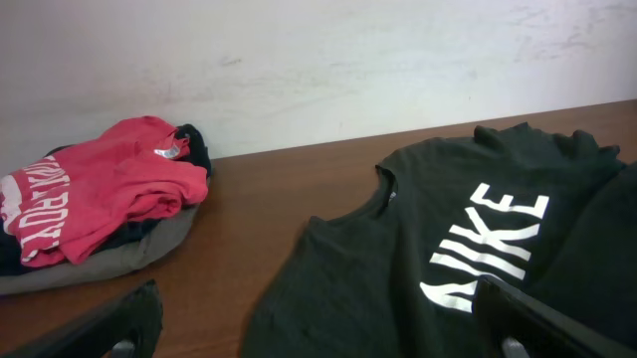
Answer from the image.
Measured in 3D, the distance from the spot at pixel (x=276, y=24) to the spot at pixel (x=61, y=233) is 42 centimeters.
Behind the spot at pixel (x=61, y=233), at a greater camera distance, sits the spot at pixel (x=268, y=62), by 22 centimeters.
The distance between the lens and the spot at pixel (x=102, y=161) is 46 centimeters.
The distance between the lens and the spot at pixel (x=317, y=28) is 54 centimeters.
